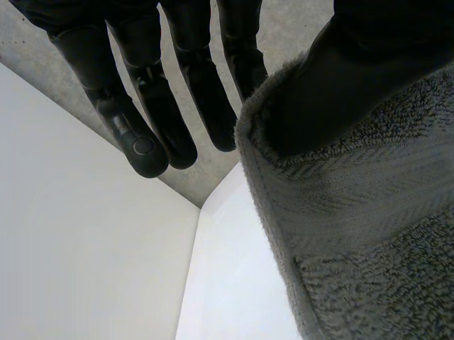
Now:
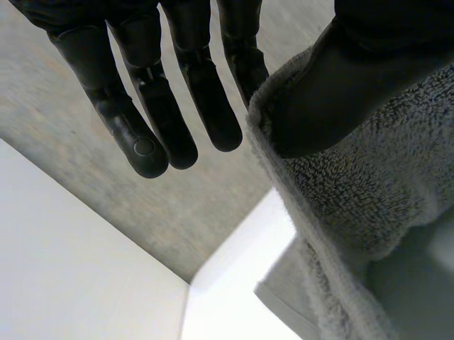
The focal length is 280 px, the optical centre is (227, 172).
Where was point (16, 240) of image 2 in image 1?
[13, 155]
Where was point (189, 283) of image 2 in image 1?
[200, 208]
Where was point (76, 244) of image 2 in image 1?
[79, 163]
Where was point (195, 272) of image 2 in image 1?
[206, 197]
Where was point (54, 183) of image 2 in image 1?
[51, 104]
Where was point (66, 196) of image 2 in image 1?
[66, 118]
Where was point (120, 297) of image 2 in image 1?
[129, 215]
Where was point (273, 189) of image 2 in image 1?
hidden
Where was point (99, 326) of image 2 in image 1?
[107, 239]
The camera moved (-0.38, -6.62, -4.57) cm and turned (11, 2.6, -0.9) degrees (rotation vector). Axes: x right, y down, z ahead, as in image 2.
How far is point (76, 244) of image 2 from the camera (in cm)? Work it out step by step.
Same point in image 1: (79, 163)
Lens distortion: small
Corrected for the turn = (79, 163) rotated by (-11, -2.6, 0.9) degrees = (60, 215)
Shift in y = 215 - 244 = -29 px
Pixels from centre = 215 - 172 = 43 px
Depth = (focal length × move down - pixels from centre × move ahead) / shift = (280 × (-6.62) - 43 × (-4.57)) / (-29) = (-1853.6 - (-196.51)) / (-29) = -1657.09 / (-29) = 57.1 cm
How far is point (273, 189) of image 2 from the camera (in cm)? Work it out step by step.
Same point in image 1: hidden, so can't triangulate
Depth ≈ 71.0 cm
